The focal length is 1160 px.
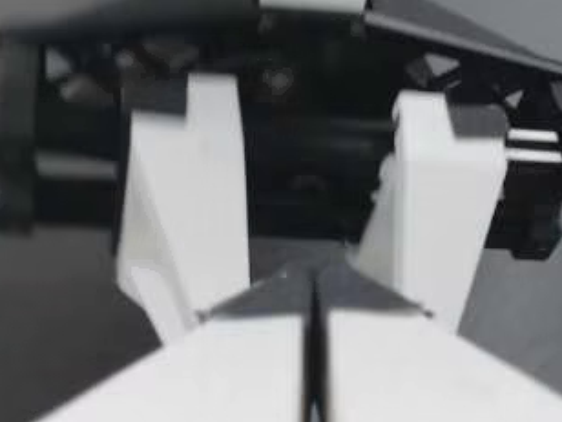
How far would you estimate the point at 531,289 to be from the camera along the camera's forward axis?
38.6cm

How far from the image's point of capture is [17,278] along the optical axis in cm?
38.0

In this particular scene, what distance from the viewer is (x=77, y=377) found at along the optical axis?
1.159 feet

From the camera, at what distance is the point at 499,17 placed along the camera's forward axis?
477 mm
